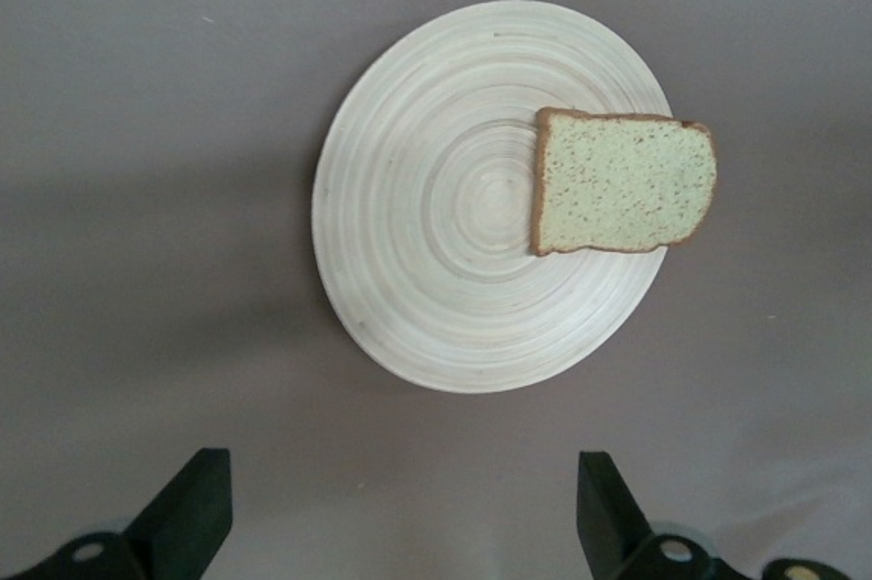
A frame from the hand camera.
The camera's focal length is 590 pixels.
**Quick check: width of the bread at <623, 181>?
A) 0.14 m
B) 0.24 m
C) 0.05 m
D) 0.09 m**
A

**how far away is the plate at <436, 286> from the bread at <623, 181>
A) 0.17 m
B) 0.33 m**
A

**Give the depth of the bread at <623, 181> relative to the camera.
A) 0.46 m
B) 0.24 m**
A

